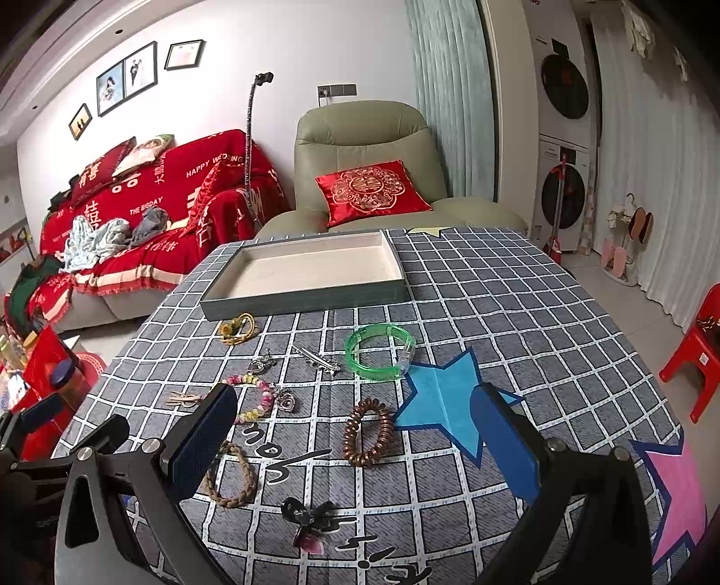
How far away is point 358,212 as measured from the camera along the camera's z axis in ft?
3.306

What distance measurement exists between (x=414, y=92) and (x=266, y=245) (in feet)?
5.816

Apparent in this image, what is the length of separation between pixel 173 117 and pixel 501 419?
92.35 inches

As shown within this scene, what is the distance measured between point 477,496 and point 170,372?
0.353m

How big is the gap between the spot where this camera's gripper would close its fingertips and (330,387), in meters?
0.141

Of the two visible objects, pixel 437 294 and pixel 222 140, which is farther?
pixel 222 140

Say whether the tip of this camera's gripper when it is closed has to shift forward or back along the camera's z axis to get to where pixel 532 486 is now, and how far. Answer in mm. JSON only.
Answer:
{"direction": "back", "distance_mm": 77}

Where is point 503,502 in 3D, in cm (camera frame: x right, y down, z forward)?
(11.1, 14.4, 14.3)

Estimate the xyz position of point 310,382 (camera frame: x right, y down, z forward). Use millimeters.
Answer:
(-42, 75, 269)

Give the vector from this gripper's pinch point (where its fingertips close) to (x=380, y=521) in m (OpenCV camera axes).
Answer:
(0.018, 0.112, 0.021)

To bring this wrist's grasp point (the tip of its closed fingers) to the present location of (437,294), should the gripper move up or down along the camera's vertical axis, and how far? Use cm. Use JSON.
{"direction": "up", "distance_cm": 5.5}

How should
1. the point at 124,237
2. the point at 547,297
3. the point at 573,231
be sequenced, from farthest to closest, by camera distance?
the point at 573,231 > the point at 124,237 > the point at 547,297

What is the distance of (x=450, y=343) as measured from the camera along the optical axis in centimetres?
29.7

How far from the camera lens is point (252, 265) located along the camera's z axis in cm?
51.6

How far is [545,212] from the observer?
1449 millimetres

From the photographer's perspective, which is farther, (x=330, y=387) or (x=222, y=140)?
(x=222, y=140)

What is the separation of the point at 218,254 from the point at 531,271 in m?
0.663

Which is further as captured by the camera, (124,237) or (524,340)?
(124,237)

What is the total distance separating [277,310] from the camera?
0.367 meters

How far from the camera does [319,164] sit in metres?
1.251

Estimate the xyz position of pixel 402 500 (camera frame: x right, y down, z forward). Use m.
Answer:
(0.036, 0.139, 0.163)

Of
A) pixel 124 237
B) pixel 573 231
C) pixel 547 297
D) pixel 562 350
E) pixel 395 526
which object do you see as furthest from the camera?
pixel 573 231

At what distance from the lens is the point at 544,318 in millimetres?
309

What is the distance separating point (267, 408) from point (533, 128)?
5.161ft

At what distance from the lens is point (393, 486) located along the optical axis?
0.174m

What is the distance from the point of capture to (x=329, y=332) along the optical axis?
0.331m

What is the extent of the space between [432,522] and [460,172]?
4.839 ft
